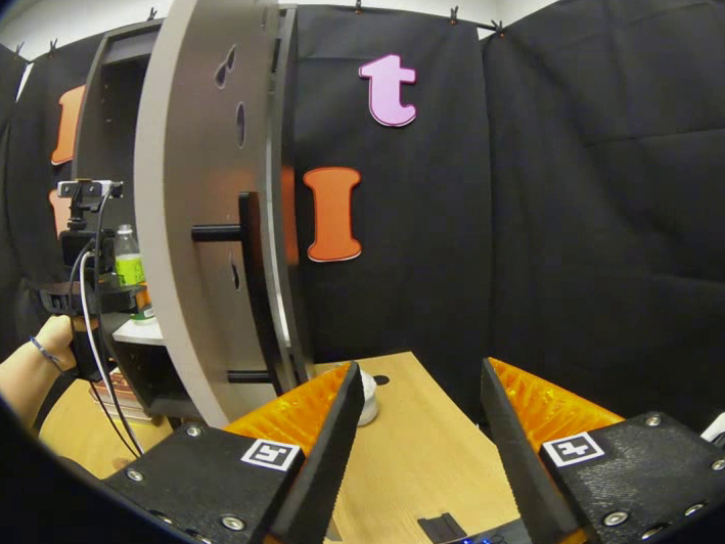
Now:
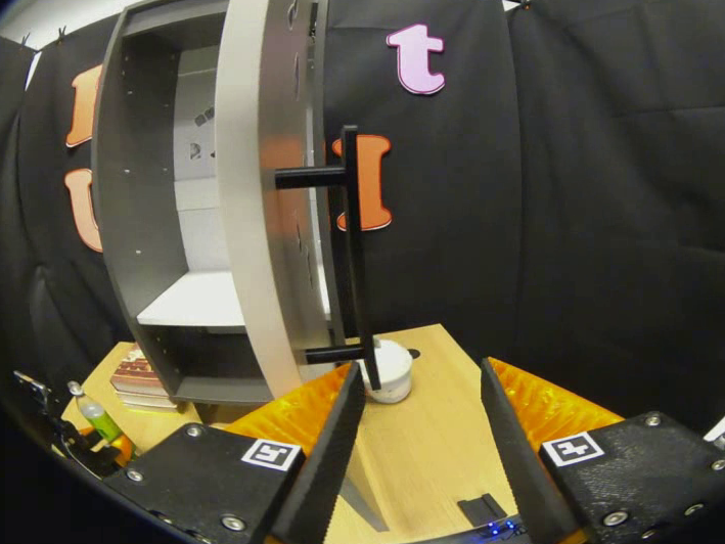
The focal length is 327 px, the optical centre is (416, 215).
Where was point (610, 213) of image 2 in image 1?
[579, 242]
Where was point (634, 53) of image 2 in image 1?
[604, 81]
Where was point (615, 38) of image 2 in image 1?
[585, 65]
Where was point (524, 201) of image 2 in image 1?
[495, 231]
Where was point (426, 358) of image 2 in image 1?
[395, 384]
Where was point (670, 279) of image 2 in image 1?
[639, 307]
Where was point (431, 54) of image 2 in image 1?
[402, 85]
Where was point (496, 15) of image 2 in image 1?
[470, 44]
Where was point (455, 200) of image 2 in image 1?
[425, 230]
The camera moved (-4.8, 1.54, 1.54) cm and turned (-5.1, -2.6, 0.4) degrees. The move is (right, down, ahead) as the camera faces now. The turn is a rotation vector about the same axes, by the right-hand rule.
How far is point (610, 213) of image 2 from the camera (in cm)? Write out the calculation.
In image 1: (579, 242)
Lens distortion: too large to triangulate
Depth by eye ≈ 77.8 cm
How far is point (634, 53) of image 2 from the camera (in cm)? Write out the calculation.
In image 1: (604, 81)
Lens distortion: too large to triangulate
Depth by eye ≈ 61.8 cm
